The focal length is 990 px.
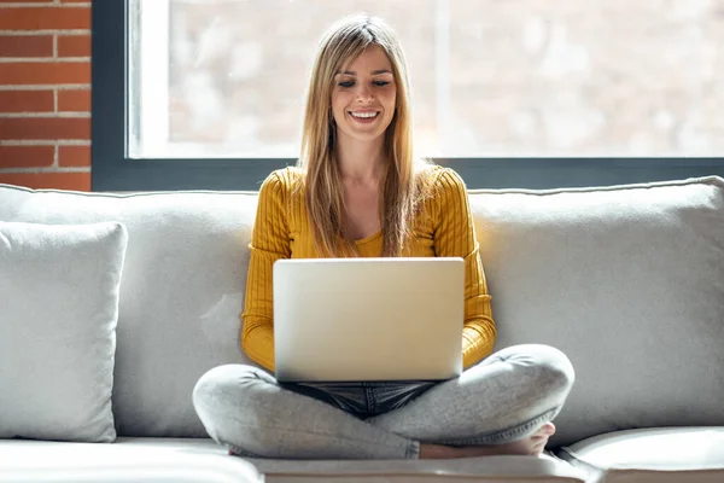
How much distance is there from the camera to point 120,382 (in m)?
2.15

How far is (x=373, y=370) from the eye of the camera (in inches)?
65.6

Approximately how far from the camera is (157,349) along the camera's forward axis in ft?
7.10

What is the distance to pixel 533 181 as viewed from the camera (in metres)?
2.79

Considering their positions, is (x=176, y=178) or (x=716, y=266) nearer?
(x=716, y=266)

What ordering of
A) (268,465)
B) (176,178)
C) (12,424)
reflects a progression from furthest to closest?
(176,178), (12,424), (268,465)

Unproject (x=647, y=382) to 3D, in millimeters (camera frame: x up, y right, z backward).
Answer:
(-305, 619, -2145)

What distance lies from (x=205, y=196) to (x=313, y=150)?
282 millimetres

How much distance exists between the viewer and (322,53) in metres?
2.30

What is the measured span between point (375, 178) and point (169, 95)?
0.84m

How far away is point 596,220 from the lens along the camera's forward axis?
2.28m

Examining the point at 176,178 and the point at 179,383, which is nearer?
the point at 179,383

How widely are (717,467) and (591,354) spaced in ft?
1.68

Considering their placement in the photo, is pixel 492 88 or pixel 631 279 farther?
pixel 492 88

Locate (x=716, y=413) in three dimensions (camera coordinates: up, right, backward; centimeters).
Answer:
(-37, 77, -214)

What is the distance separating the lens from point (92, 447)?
1.77m

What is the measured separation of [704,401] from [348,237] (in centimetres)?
86

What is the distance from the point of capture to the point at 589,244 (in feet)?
7.36

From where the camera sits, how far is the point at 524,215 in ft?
7.55

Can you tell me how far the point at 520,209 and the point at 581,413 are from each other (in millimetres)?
494

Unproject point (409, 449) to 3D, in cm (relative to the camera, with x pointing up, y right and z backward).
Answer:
(-36, 8, -171)

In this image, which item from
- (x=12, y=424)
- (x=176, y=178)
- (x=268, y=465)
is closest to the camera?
(x=268, y=465)

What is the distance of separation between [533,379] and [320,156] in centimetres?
85
